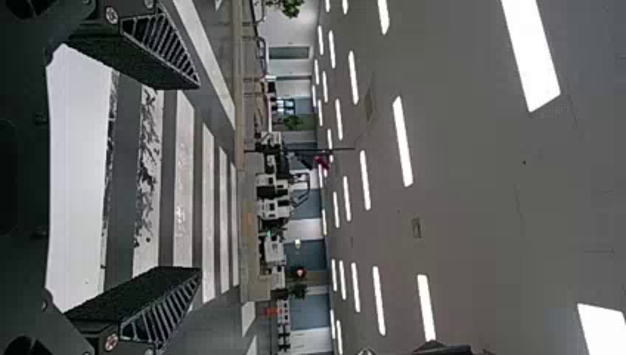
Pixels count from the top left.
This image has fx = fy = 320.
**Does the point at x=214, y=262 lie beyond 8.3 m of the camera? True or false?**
false

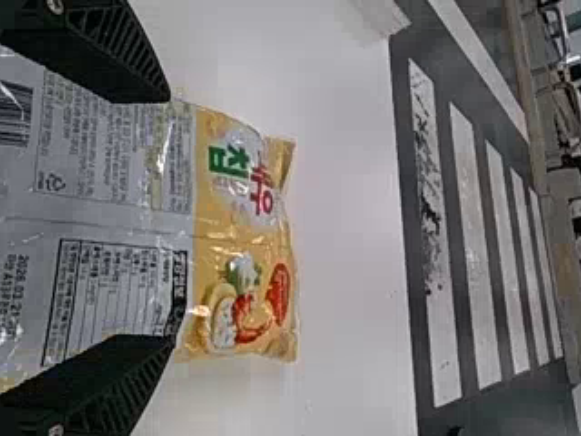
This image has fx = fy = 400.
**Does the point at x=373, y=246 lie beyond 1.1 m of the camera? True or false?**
false

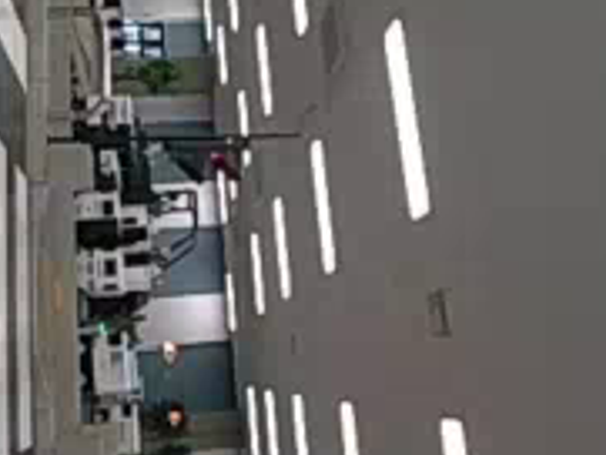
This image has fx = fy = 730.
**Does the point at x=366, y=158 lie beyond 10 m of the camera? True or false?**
false

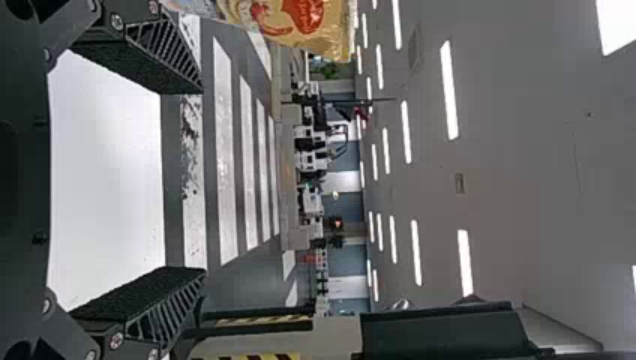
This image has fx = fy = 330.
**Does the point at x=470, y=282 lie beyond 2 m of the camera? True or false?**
true

